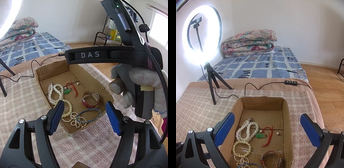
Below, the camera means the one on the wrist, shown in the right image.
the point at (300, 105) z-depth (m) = 0.28
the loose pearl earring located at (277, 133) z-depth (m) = 0.21
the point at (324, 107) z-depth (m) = 0.57
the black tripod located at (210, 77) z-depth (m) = 0.33
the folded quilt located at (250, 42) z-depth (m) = 0.90
